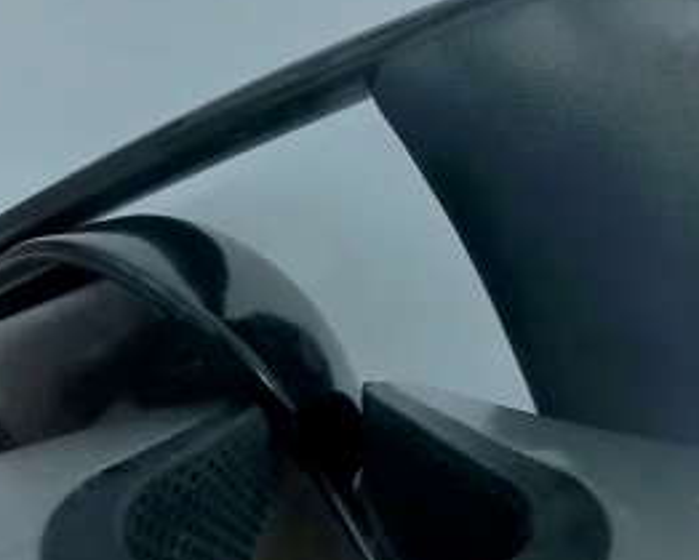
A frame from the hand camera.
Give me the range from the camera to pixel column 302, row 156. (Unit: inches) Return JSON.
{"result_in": 13.9}
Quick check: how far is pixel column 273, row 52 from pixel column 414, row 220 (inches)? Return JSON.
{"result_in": 8.0}
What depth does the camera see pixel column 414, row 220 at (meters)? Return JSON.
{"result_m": 0.363}
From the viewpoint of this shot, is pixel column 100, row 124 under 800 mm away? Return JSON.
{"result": true}
